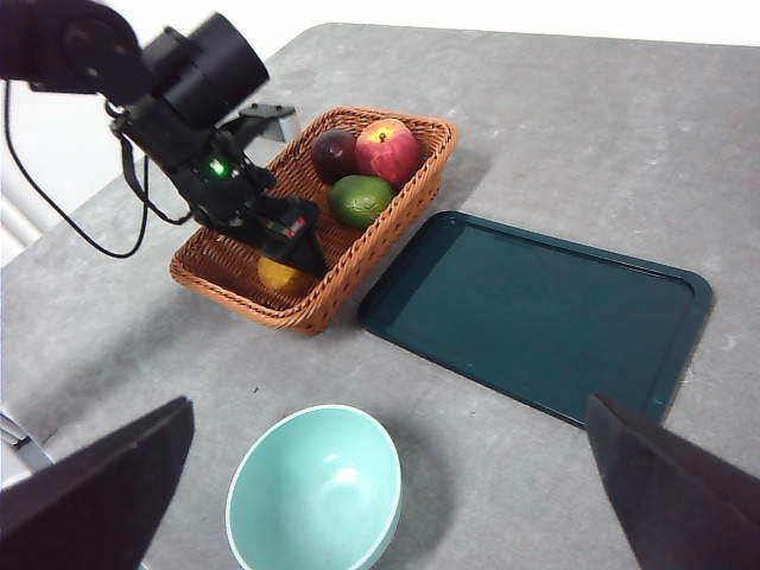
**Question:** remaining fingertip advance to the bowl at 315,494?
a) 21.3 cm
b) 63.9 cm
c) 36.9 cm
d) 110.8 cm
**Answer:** a) 21.3 cm

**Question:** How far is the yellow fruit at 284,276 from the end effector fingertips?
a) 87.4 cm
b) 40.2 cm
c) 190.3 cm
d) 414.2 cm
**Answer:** b) 40.2 cm

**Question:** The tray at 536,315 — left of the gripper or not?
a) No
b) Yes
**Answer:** a) No

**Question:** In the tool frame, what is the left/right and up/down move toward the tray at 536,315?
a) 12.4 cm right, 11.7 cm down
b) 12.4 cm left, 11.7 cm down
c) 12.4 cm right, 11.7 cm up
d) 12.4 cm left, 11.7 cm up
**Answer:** a) 12.4 cm right, 11.7 cm down

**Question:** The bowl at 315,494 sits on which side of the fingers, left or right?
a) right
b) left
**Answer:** b) left

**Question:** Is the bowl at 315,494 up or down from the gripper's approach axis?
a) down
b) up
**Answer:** a) down

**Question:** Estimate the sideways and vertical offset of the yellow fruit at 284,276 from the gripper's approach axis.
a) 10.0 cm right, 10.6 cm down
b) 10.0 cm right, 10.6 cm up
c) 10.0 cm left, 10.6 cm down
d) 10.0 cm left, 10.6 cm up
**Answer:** c) 10.0 cm left, 10.6 cm down

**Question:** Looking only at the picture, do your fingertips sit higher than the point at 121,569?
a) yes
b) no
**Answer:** a) yes

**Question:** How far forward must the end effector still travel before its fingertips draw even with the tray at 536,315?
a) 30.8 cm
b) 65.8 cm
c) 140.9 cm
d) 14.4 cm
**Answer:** a) 30.8 cm

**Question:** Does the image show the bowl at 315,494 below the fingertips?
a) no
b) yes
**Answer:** b) yes

